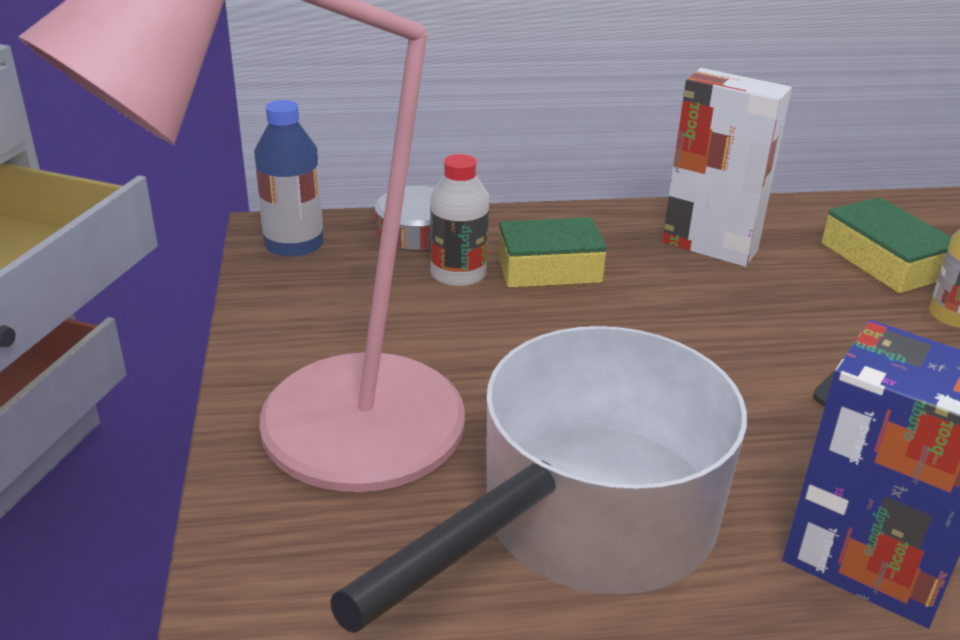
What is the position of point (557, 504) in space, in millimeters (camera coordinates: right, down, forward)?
(47, 113, 613)

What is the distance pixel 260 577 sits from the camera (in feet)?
2.13

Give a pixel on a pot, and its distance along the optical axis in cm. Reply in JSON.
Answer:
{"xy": [596, 433], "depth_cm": 77.1}

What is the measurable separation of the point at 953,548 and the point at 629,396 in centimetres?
24.7

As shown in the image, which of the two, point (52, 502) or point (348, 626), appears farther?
point (52, 502)

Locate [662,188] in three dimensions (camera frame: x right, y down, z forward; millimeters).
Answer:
(261, -188, 1431)

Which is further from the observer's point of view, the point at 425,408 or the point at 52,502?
the point at 52,502

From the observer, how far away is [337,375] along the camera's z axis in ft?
2.63

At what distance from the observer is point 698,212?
993 millimetres

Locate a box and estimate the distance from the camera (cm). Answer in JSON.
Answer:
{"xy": [724, 164], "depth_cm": 95.5}

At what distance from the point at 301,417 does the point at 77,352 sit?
94.4 cm

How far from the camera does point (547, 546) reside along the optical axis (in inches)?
25.12

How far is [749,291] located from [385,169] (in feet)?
1.92

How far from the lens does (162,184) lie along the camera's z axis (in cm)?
264.0

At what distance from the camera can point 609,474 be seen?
733 mm

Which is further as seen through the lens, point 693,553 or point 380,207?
point 380,207

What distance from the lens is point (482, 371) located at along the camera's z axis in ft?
2.76

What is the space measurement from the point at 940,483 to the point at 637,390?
9.12 inches

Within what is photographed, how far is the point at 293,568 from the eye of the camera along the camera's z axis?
2.151 feet
